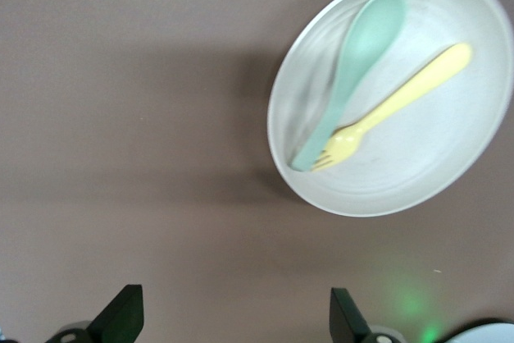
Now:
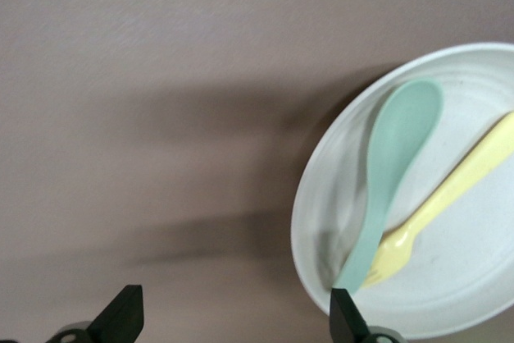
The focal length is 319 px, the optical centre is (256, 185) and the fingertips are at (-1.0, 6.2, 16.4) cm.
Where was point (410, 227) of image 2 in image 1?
[360, 127]
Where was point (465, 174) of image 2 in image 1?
[410, 89]
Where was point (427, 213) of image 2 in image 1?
[375, 117]
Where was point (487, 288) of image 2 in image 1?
[407, 190]
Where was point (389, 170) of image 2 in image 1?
[353, 71]
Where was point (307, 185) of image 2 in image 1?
[287, 69]
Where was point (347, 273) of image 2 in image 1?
[302, 155]
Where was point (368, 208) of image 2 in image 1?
[330, 101]
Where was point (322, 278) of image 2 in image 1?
[286, 156]
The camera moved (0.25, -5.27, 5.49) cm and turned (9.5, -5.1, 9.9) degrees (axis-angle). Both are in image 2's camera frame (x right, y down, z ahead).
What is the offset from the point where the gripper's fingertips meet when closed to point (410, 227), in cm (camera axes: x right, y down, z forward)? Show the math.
Same point in image 1: (360, 127)
Lens distortion: small
With the camera's turn undone = (360, 127) rotated by (-9.5, 5.1, -9.9) degrees = (383, 160)
Parallax in y = 160 - 227 = -67 px
Pixels from centre = 160 - 185 = -25 px
Depth = (focal length × move down - pixels from centre × move ahead) / parallax = (319 × (-5.27) - (-25) × 5.49) / (-67) = (-1681.13 - (-137.25)) / (-67) = -1543.88 / (-67) = 23.0 cm
Right of the camera = (x - centre x) × depth / focal length = (410 - 256) × 23.0 / 319 = 11.1 cm
Down from the camera = (y - centre y) × depth / focal length = (227 - 185) × 23.0 / 319 = 3.0 cm
Offset = (right, down, depth) - fingertips = (11.1, 3.0, 23.0) - (-1.0, 6.2, 16.4) = (12.1, -3.2, 6.6) cm
Would closing now pinch that exact spot? no
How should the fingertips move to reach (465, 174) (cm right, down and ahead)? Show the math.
Same point in image 1: (410, 89)
Lens distortion: small
With the camera's turn undone = (410, 89) rotated by (-9.5, 5.1, -9.9) degrees = (424, 114)
Parallax in y = 114 - 174 = -60 px
Pixels from centre = 114 - 185 = -71 px
Depth = (focal length × move down - pixels from centre × move ahead) / parallax = (319 × (-5.27) - (-71) × 5.49) / (-60) = (-1681.13 - (-389.79)) / (-60) = -1291.34 / (-60) = 21.5 cm
Right of the camera = (x - centre x) × depth / focal length = (465 - 256) × 21.5 / 319 = 14.1 cm
Down from the camera = (y - centre y) × depth / focal length = (174 - 185) × 21.5 / 319 = -0.7 cm
Offset = (right, down, depth) - fingertips = (14.1, -0.7, 21.5) - (-1.0, 6.2, 16.4) = (15.1, -6.9, 5.1) cm
Would closing now pinch that exact spot? no
